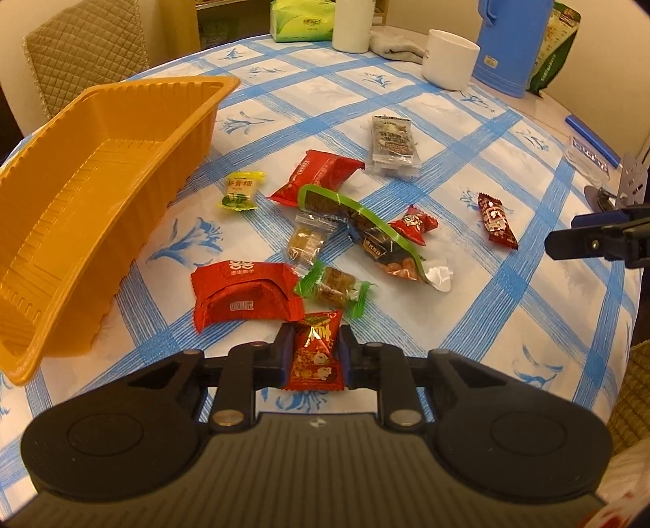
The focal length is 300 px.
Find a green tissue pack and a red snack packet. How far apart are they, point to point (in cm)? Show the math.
Green tissue pack: pixel (296, 20), depth ≈ 43.5 cm
Red snack packet: pixel (231, 290), depth ≈ 15.9 cm
Difference in the image plane ≈ 45.5 cm
Depth difference = 43.5 - 15.9 = 27.6 cm
Total distance = sqrt(difference in the image plane^2 + depth difference^2) = sqrt(45.5^2 + 27.6^2) = 53.2 cm
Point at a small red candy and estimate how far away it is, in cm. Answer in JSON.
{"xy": [416, 222], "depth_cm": 20.0}
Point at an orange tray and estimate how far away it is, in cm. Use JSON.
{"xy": [84, 195], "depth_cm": 22.8}
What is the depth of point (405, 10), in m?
0.965
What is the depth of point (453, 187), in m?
0.254
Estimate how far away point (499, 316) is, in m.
0.185
